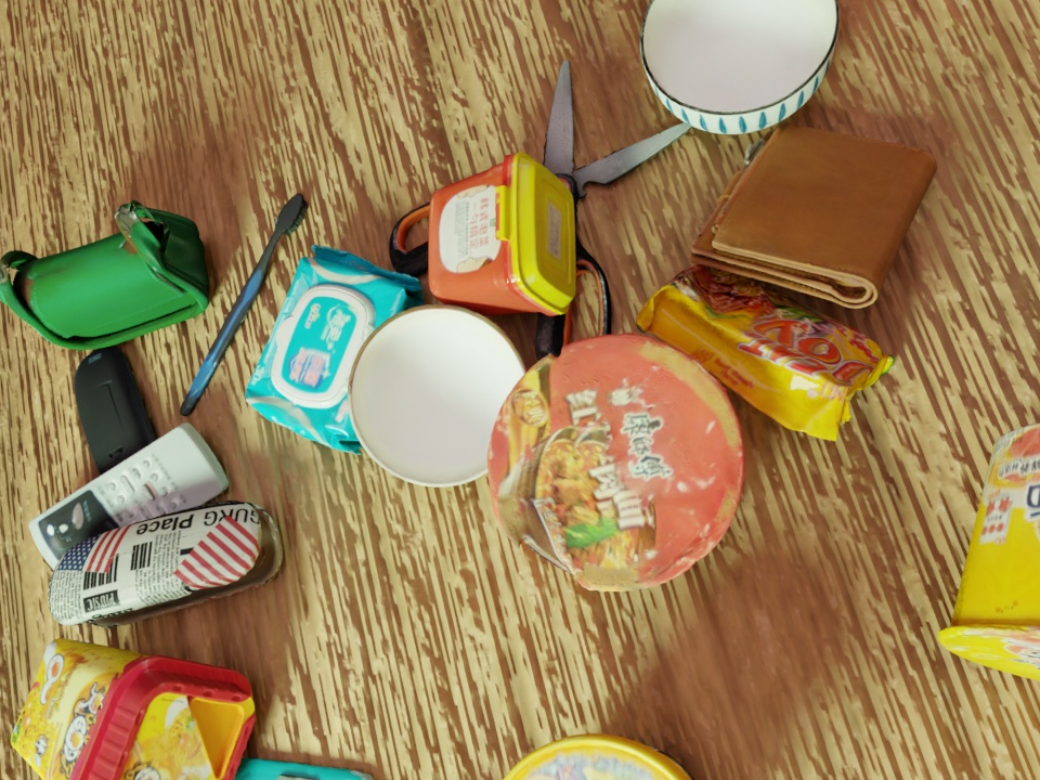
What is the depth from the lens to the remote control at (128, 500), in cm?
72.4
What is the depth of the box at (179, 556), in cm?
67.7
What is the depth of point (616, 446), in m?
0.52
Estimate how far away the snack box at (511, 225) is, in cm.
62.8
